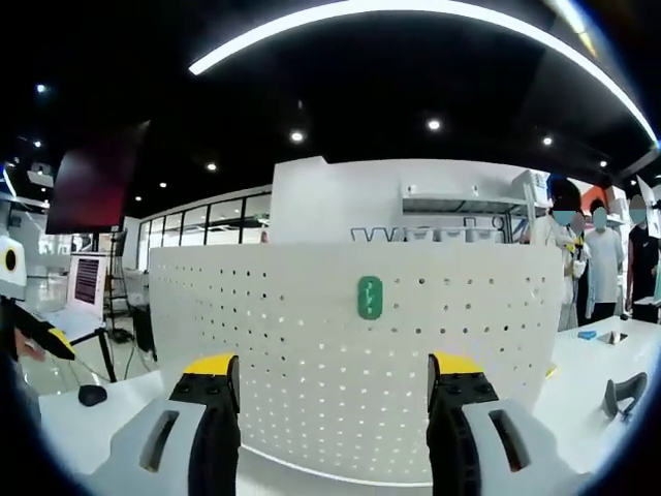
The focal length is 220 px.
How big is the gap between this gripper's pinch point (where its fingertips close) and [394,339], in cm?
10.1

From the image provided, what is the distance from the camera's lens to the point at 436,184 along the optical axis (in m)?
2.472

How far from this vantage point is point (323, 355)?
0.230 metres

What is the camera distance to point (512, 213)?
204.4 centimetres

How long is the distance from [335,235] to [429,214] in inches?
47.64

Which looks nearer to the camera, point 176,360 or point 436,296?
point 436,296

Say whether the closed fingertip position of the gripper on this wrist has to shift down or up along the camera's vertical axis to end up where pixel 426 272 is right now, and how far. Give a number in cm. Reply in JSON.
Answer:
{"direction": "up", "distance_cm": 3.9}

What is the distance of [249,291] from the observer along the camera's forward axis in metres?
0.264

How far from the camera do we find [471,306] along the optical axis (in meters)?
0.188

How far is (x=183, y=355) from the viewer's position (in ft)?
1.022

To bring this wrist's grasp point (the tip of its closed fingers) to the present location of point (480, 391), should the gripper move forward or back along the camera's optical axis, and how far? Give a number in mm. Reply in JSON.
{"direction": "back", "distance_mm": 71}

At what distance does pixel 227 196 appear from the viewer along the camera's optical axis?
410.3cm

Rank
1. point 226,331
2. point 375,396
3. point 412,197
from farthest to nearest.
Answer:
point 412,197 > point 226,331 > point 375,396

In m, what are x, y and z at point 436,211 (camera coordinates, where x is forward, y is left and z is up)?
(2.360, -1.214, 0.529)

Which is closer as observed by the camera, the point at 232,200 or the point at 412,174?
the point at 412,174

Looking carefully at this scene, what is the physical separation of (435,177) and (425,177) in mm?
142

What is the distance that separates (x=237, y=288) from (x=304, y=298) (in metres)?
0.101

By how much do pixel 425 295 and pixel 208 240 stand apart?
189.63 inches

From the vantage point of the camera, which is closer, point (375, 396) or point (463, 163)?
point (375, 396)

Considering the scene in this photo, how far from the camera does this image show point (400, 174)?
2608mm

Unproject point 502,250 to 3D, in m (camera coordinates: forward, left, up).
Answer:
(0.180, -0.177, 0.006)

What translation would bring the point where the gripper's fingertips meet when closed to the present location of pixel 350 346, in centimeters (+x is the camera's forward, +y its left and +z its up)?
(9.5, -0.7, -4.3)

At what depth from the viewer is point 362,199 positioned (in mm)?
2710

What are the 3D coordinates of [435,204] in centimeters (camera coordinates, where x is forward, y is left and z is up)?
(207.6, -106.1, 54.3)

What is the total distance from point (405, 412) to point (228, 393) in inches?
8.79

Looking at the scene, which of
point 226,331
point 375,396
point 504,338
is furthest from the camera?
point 226,331

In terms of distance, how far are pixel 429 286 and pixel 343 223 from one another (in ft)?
8.467
